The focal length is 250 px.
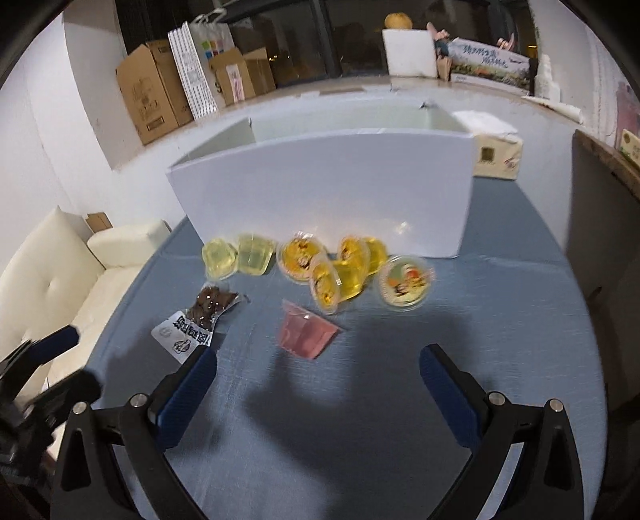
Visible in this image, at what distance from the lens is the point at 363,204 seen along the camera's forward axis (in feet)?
0.625

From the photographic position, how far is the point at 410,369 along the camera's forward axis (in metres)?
0.153

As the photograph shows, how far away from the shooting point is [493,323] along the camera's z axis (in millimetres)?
157

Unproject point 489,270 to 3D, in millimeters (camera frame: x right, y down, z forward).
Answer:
(164, -6, 191)

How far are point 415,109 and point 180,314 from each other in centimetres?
39.1

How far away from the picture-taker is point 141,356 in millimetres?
201

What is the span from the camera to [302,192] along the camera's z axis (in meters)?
0.194

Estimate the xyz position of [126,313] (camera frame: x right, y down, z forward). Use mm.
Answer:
(-248, 49, 250)

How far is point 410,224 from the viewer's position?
194 mm

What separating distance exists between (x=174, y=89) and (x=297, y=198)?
82.7 cm

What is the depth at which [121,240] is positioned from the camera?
730 millimetres

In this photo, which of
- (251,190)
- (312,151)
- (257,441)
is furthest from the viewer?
(251,190)

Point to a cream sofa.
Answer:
(60,280)

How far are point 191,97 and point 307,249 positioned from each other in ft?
2.787

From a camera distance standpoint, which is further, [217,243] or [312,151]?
[217,243]

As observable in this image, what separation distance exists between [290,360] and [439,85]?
0.565 meters

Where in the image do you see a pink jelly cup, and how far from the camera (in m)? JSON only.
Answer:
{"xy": [306, 332], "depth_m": 0.190}

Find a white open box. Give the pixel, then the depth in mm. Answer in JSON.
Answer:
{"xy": [320, 188], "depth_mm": 188}

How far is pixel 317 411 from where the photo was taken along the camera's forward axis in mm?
147

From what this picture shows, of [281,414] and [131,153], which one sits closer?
[281,414]

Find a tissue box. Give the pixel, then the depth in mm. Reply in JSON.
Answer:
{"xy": [496, 154], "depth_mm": 262}
